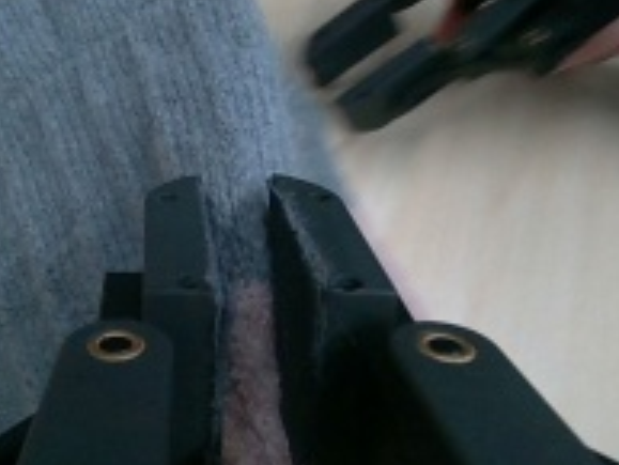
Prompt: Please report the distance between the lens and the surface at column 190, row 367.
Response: 7.8 cm

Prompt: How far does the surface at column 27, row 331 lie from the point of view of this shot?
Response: 13.3 cm

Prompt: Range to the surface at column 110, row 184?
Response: 13.7 cm

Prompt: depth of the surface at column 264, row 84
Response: 13.3 cm

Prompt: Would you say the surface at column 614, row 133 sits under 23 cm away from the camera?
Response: no

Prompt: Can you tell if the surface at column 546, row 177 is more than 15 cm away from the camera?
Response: yes

